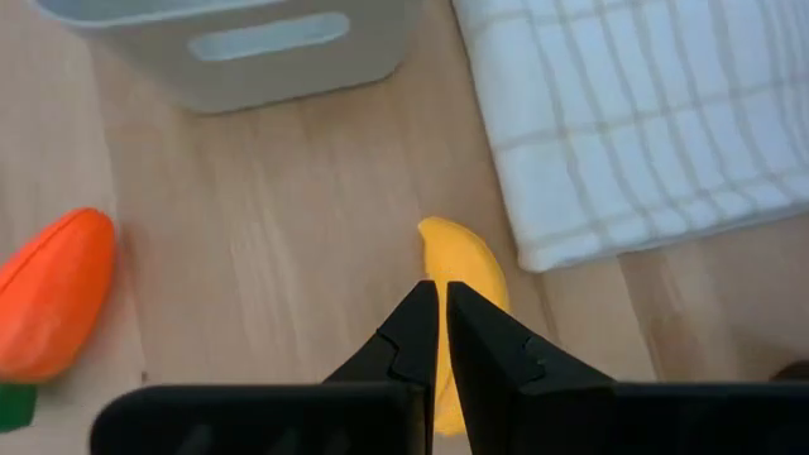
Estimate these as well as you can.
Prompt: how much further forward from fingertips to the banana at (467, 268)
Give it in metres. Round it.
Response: around 0.06 metres

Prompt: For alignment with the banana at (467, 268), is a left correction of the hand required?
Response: no

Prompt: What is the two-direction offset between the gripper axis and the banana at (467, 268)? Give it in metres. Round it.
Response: right by 0.02 metres, down by 0.02 metres

